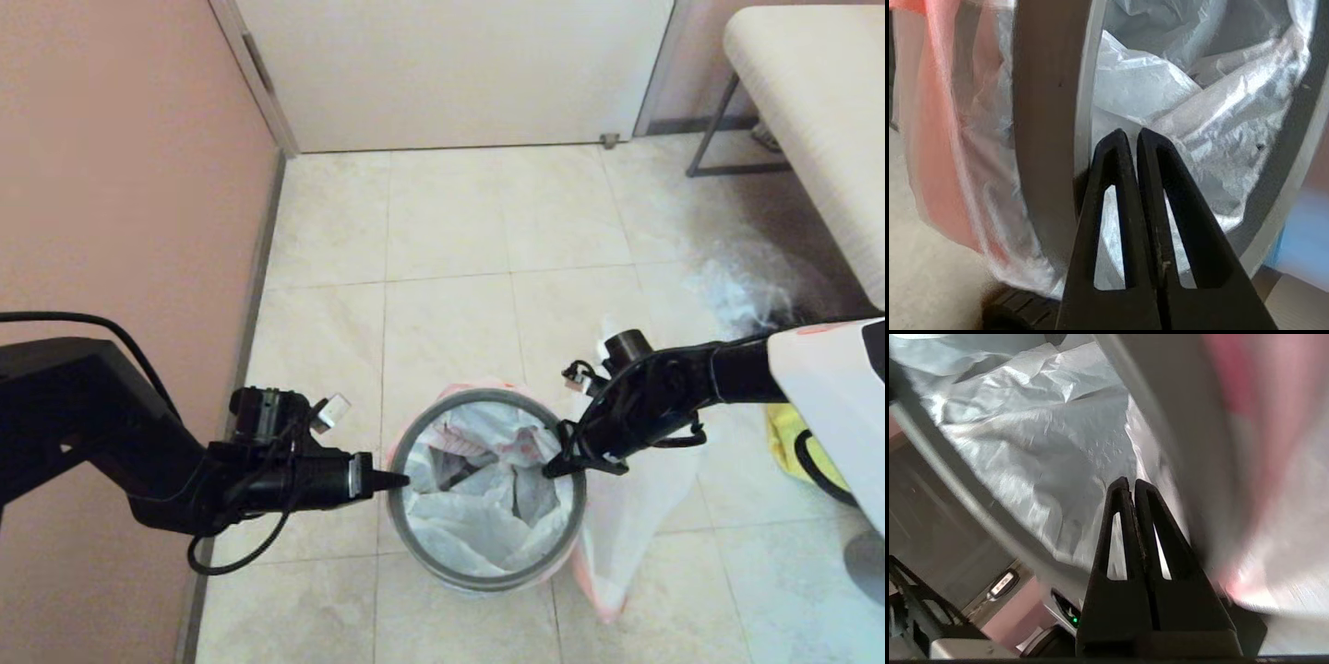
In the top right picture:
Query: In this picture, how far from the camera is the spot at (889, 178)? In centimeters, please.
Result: 41.3cm.
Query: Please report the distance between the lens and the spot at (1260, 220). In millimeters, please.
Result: 262mm.
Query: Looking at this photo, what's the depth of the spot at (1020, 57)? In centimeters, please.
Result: 11.5cm.
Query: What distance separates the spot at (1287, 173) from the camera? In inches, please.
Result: 10.7in.
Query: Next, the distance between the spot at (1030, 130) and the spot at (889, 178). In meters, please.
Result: 0.342m.
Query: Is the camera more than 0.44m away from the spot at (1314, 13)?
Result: No.
